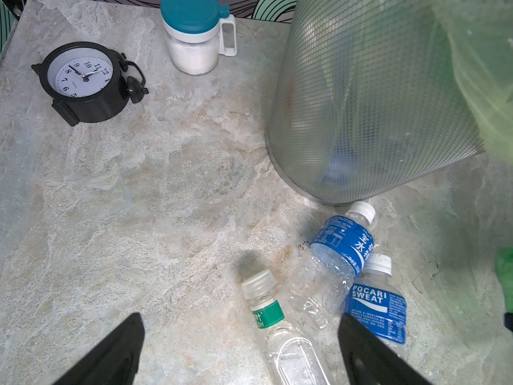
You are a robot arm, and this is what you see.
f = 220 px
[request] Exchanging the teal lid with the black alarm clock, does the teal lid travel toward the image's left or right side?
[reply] Left.
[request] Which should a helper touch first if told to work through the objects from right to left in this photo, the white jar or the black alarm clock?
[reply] The white jar.
